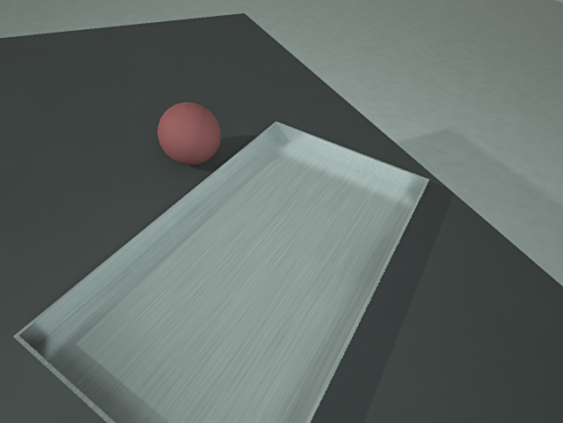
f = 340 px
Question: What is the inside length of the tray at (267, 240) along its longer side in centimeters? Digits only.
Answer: 31.7

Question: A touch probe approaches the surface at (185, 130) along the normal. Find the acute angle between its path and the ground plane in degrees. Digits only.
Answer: 39

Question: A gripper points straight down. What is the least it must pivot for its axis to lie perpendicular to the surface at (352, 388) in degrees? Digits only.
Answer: 0

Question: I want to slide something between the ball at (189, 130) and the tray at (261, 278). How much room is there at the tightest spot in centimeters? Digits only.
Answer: 2.1

